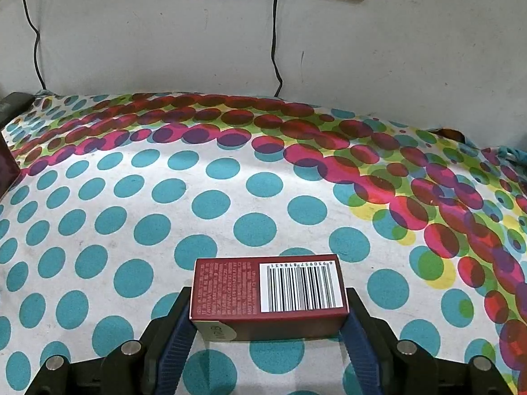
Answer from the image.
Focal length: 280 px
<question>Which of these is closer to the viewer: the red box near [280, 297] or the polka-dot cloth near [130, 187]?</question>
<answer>the red box</answer>
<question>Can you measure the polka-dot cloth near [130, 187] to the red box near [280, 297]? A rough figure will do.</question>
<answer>6 in</answer>
